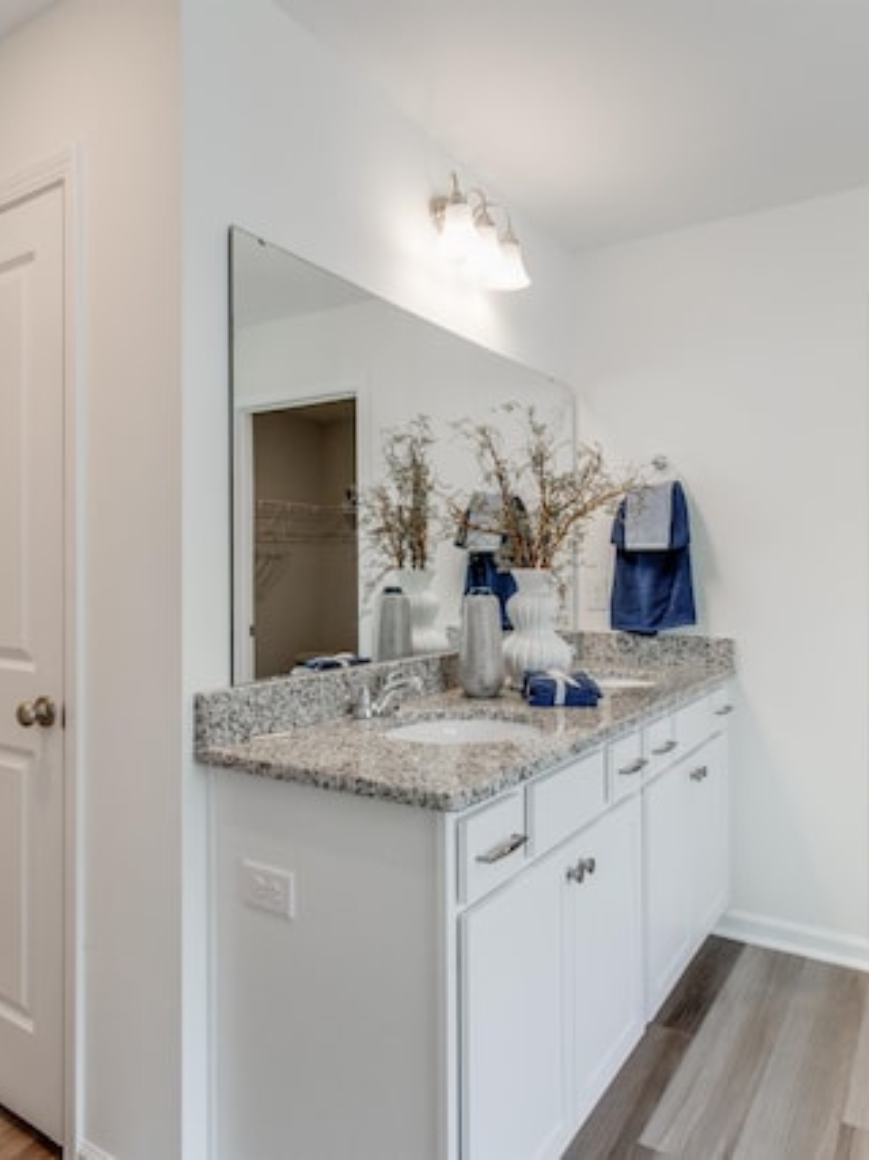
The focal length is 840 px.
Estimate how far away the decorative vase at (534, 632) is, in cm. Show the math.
Edges: (521, 569), (542, 671)
True size ~ 30.0 cm
Size in the image = sqrt((542 - 521)**2 + (671 - 569)**2) = 104 px
Depth = focal length * true size / size in the image = 840 * 30.0 / 104 = 242.3 cm
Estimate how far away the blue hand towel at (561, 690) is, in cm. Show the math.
Edges: (520, 691), (602, 691)
True size ~ 21.0 cm
Size in the image = 602 - 520 = 82 px
Depth = focal length * true size / size in the image = 840 * 21.0 / 82 = 215.1 cm
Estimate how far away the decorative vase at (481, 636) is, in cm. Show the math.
Edges: (479, 587), (483, 697)
True size ~ 29.8 cm
Size in the image = sqrt((483 - 479)**2 + (697 - 587)**2) = 110 px
Depth = focal length * true size / size in the image = 840 * 29.8 / 110 = 227.6 cm
